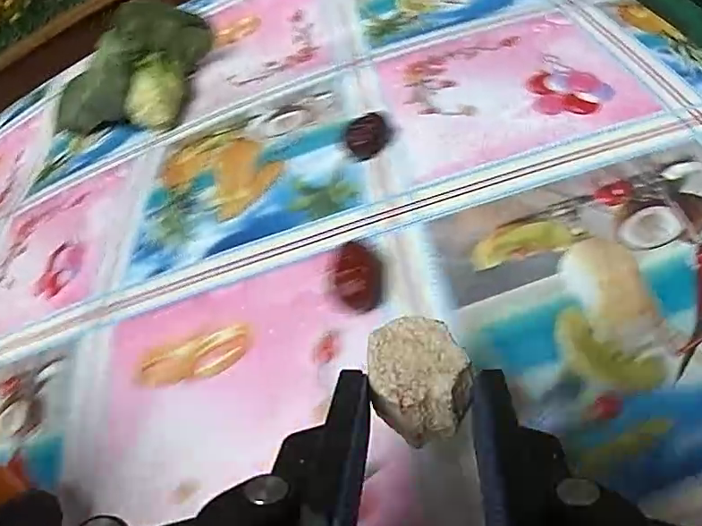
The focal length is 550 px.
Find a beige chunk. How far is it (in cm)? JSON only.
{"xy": [420, 372], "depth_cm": 11.7}
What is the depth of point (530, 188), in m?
0.21
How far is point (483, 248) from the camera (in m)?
0.19
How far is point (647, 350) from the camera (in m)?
0.15
